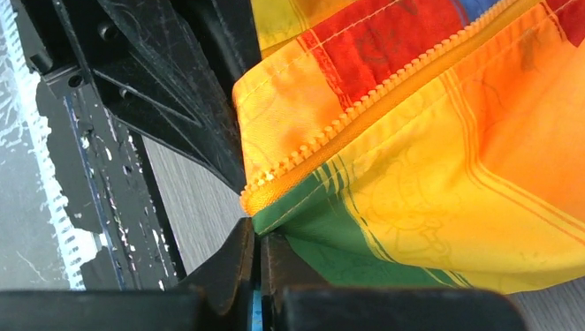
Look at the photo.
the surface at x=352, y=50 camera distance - 131 mm.
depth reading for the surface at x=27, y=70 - 385 mm.
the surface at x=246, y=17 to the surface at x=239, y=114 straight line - 32 mm.
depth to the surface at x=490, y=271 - 146 mm.
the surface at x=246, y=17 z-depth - 126 mm.
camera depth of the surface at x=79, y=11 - 119 mm.
